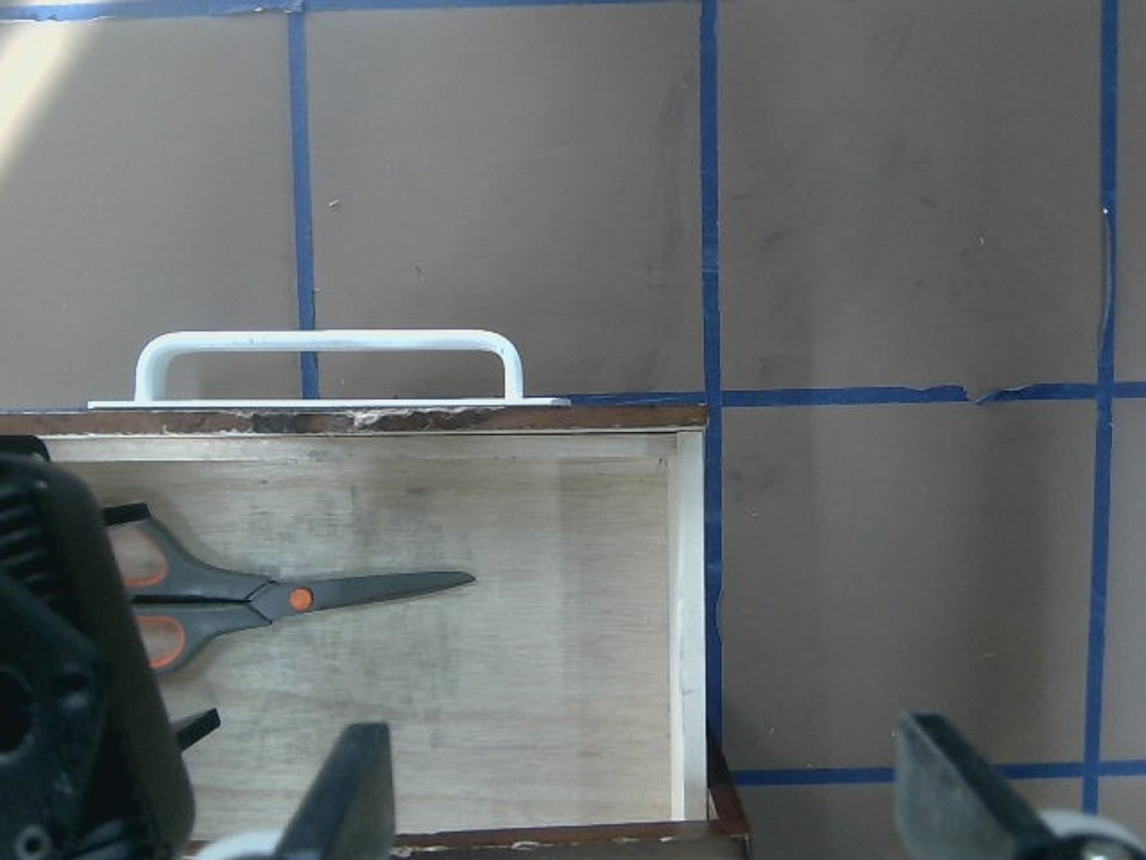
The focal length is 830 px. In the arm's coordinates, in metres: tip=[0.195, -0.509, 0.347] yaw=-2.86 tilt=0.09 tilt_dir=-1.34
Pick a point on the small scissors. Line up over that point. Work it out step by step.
Small scissors: pixel (188, 601)
Spot straight below the gripper: (605, 548)
Offset right in the image ≈ -0.190 m
Offset up in the image ≈ -0.018 m
Image right, in the arm's axes = (cos(yaw), sin(yaw)) = (cos(-2.86), sin(-2.86)) = (-0.961, -0.278)
Image up, in the arm's axes = (-sin(yaw), cos(yaw)) = (0.278, -0.961)
Move = offset right × image right + offset up × image up = -0.190 × (-0.961, -0.278) + (-0.018) × (0.278, -0.961) = (0.178, 0.070) m
New position = tip + move = (0.195, -0.509) + (0.178, 0.070) = (0.373, -0.439) m
Length of the move = √(0.178² + 0.070²) = 0.191 m
Lined up to begin with (within 0.02 m)? 0.191 ≥ 0.02, so no
